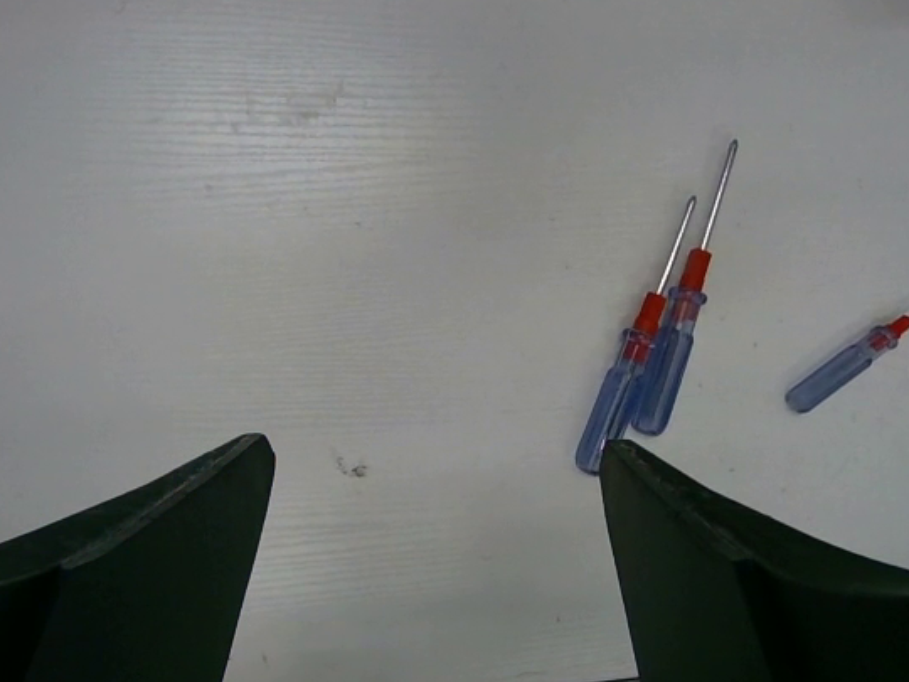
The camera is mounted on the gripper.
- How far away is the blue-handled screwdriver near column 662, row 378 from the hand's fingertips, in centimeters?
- Roughly 23.4 cm.
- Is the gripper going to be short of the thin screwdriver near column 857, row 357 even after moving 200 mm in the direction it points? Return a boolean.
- False
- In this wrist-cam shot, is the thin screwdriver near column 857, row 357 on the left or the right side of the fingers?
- Right.
